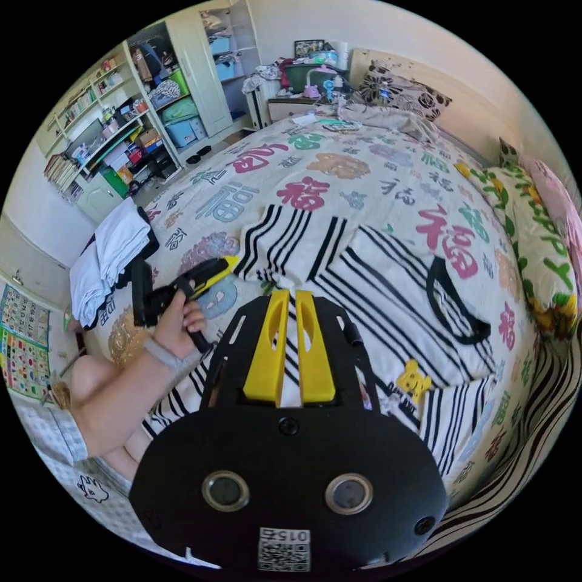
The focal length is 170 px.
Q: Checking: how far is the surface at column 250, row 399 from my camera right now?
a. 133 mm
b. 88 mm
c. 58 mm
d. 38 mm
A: c
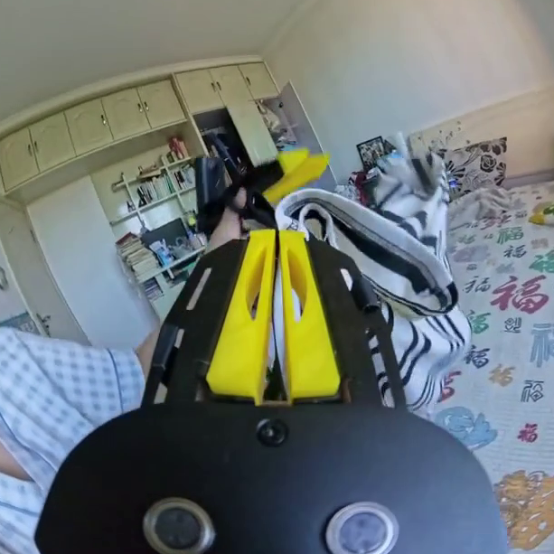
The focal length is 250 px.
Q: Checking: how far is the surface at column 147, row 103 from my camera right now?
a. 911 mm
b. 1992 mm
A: b
